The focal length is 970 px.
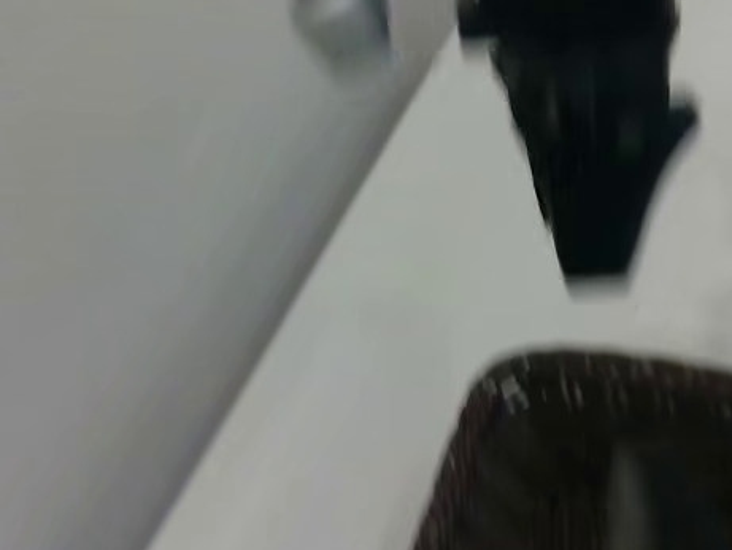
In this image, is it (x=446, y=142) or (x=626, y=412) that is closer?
(x=626, y=412)

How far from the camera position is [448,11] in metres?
1.023

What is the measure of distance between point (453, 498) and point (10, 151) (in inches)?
14.48

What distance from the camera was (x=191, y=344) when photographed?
0.810 meters

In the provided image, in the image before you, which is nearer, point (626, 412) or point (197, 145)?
point (626, 412)

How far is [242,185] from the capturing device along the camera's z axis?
0.827 meters

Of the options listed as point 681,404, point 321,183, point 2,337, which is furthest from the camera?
point 321,183

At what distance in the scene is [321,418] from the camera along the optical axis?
73.1 cm

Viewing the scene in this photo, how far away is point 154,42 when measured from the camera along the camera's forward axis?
72.8 centimetres

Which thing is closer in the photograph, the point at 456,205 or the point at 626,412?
the point at 626,412

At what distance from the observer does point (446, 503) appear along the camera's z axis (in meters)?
0.514

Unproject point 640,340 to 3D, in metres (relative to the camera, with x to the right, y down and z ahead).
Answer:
(0.185, 0.044, 0.650)

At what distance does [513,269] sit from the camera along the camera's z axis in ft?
2.421

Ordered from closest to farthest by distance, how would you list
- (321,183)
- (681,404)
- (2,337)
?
1. (681,404)
2. (2,337)
3. (321,183)

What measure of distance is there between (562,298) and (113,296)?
1.097 ft

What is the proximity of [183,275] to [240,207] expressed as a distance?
0.265 feet

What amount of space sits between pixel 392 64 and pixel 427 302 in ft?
1.015

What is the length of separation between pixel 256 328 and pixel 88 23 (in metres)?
0.305

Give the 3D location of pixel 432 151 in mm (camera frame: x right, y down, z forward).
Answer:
(59, -110, 865)

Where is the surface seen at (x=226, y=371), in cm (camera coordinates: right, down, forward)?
(-12.1, 8.4, 84.7)

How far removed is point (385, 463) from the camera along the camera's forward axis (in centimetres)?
68.0

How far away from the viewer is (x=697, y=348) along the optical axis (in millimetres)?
628
